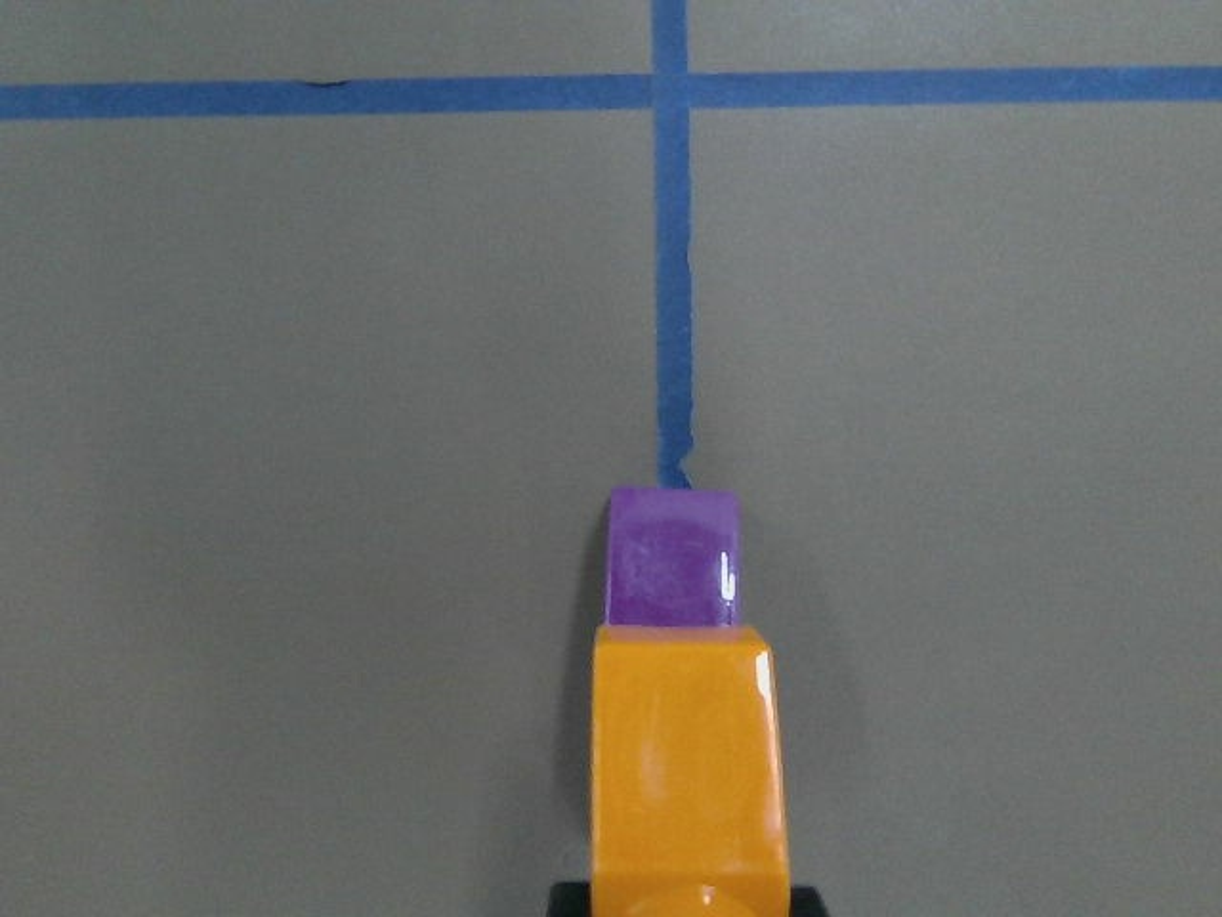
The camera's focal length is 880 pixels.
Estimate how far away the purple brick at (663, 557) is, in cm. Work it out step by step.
Real size ≈ 3.0 cm
Edge pixels: (606, 557), (737, 557)
Apparent size = 737 − 606 = 131 px
Depth = focal length × real size / apparent size = 880 × 3.0 / 131 = 20.2 cm
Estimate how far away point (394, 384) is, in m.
0.235
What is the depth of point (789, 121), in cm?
24.0
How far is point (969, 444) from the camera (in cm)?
23.3
